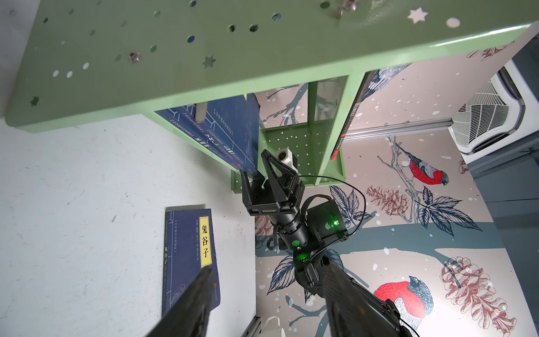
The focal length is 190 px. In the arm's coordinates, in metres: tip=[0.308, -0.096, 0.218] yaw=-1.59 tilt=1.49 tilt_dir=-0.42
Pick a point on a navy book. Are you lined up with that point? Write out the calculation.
Navy book: pixel (189, 247)
Going straight down, the gripper lands: left of the image
Offset right in the image ~ 0.224 m
Offset up in the image ~ 0.097 m
Image right, in the arm's axes = (cos(yaw), sin(yaw)) = (cos(-1.59), sin(-1.59)) = (-0.019, -1.000)
Image up, in the arm's axes = (-sin(yaw), cos(yaw)) = (1.000, -0.019)
Move = offset right * image right + offset up * image up = 0.224 * (-0.019, -1.000) + 0.097 * (1.000, -0.019) = (0.093, -0.226) m
Goal = tip + move = (0.308, -0.096) + (0.093, -0.226) = (0.401, -0.322) m
Distance to move = sqrt(0.093**2 + (-0.226)**2) = 0.244 m
Lined up (within 0.02 m)? 0.244 >= 0.02, so no
